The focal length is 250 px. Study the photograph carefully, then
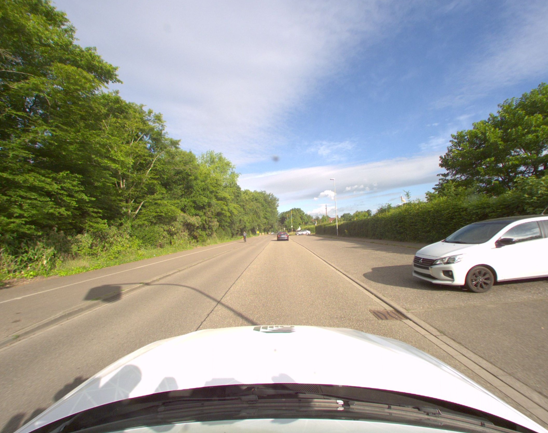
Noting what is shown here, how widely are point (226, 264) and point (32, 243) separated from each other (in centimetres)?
828

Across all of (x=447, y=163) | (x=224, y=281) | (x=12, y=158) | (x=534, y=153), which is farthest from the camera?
(x=447, y=163)

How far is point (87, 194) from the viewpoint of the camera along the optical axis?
1338 cm

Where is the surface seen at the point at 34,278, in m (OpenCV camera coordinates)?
(-8.91, 2.26, 9.12)

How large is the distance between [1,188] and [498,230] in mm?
16176

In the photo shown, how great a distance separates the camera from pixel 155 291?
23.1 feet

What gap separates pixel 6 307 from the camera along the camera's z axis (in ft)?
17.7

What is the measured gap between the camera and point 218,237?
135 ft

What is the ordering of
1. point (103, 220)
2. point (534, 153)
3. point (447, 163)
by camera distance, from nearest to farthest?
point (103, 220), point (534, 153), point (447, 163)

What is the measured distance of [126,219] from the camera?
1876 centimetres

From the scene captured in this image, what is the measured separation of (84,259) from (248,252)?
10075 millimetres

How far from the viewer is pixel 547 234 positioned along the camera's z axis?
5.39 metres

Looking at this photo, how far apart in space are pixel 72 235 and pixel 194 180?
19.6 metres

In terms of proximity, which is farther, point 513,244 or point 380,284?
point 380,284

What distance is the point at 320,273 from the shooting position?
28.6 ft

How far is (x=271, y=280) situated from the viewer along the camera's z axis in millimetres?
7538

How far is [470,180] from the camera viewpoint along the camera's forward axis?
62.0ft

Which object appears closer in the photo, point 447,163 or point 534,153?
point 534,153

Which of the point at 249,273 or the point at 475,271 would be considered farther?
the point at 249,273

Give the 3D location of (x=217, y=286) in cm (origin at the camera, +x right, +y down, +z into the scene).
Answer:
(-161, 195, 700)

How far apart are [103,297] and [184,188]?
90.7 feet

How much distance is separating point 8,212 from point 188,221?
695 inches

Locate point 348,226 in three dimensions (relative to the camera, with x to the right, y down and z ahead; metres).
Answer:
(9.67, 1.39, 32.96)
